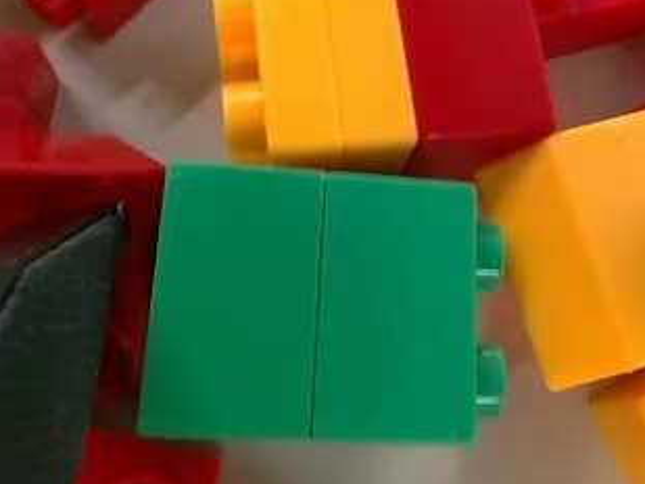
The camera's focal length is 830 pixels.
distance from camera to the green block near (312,305) in cm? No need to be exact. Write numbers in words. If it isn't there, say "N/A". -> ten centimetres
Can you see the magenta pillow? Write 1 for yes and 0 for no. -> 0
I want to know how far pixel (155,224) is from the camera. I need it in cm. No need to be exact. Write numbers in words. -> ten centimetres
Pixel (470,437) is how far from pixel (132,230) in cm? No need to be exact. Write numbers in words. -> five centimetres
